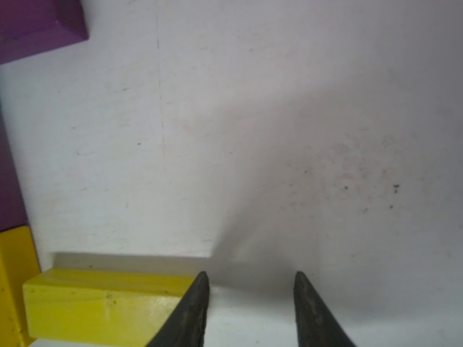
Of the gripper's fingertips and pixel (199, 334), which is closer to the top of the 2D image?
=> The gripper's fingertips.
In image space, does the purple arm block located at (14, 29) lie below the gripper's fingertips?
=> No.
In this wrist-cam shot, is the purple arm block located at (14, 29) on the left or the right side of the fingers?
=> Left.
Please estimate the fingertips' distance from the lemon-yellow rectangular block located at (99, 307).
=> 75 mm.
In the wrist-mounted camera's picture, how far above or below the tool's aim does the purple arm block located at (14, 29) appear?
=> Up by 102 mm.
